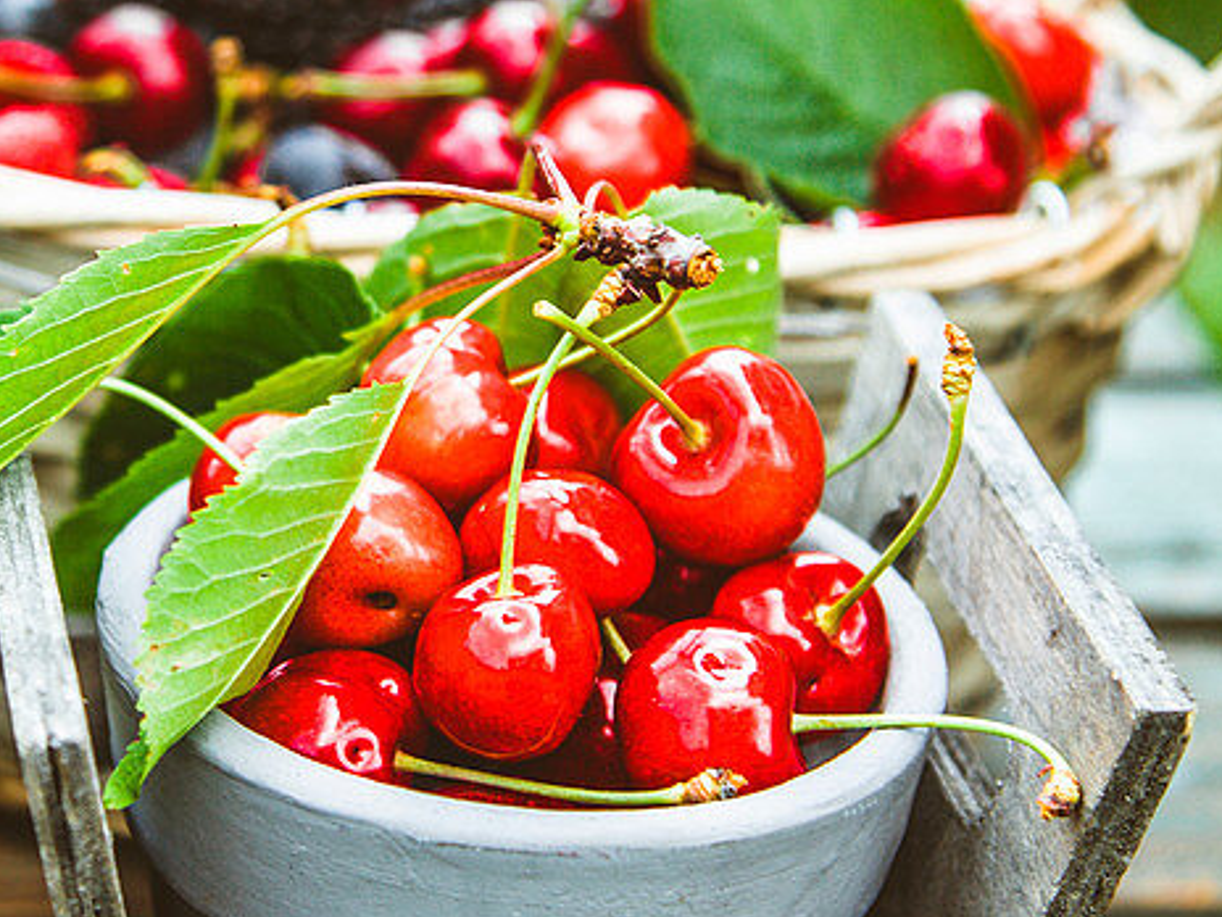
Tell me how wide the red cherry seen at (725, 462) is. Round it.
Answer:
2 cm
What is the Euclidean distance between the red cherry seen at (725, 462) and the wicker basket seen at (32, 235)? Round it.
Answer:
12 cm
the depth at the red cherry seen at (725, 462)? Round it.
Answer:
39 cm
